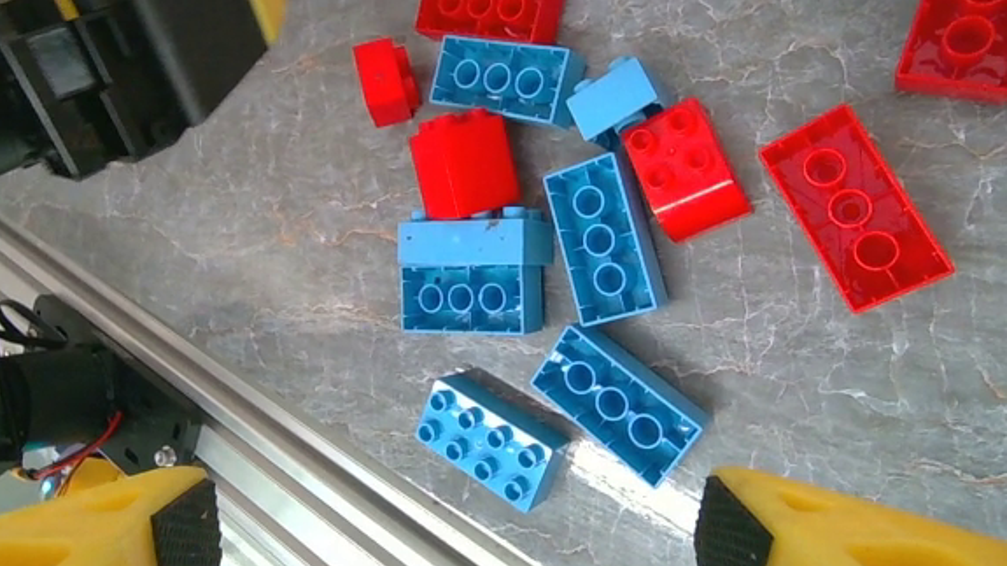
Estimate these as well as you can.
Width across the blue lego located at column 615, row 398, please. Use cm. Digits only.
3.5
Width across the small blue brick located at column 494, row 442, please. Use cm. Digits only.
3.6
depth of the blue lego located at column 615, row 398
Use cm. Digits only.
27.4
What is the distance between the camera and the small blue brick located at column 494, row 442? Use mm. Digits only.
298
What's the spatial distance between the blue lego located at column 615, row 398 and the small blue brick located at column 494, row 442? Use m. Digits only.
0.058
